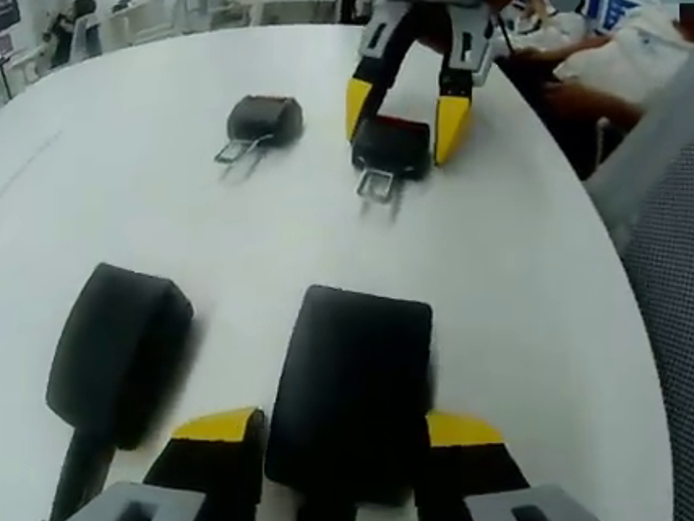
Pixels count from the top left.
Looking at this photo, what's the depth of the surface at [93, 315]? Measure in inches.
4.6 in or so.

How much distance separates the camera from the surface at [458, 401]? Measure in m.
I'd say 0.131 m.

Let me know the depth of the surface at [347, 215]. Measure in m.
0.204 m, roughly.

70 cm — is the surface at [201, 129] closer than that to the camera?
yes

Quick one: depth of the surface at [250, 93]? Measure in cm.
About 33.5 cm from the camera.

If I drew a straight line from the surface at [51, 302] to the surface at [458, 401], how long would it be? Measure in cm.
About 22.6 cm.

